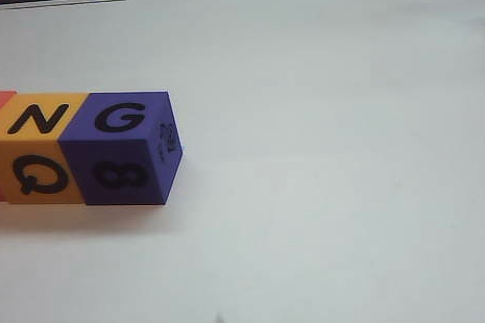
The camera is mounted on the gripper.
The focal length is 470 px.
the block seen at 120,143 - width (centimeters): 7.5
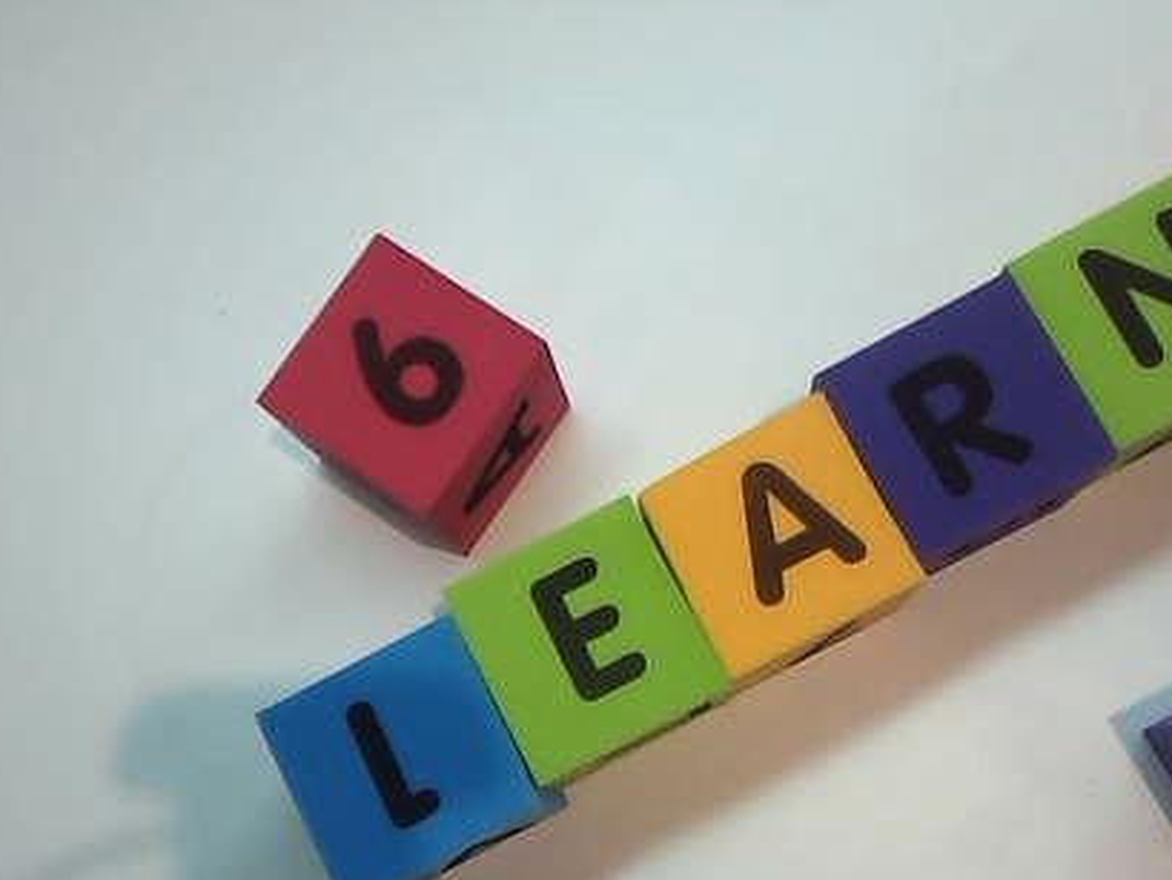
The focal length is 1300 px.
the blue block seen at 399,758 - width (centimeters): 5.0
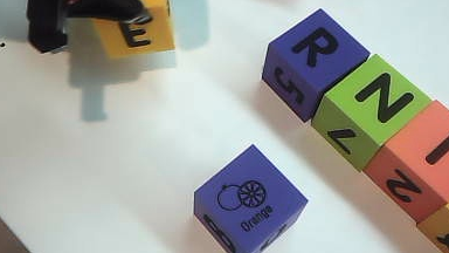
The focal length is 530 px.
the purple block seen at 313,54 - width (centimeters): 6.8
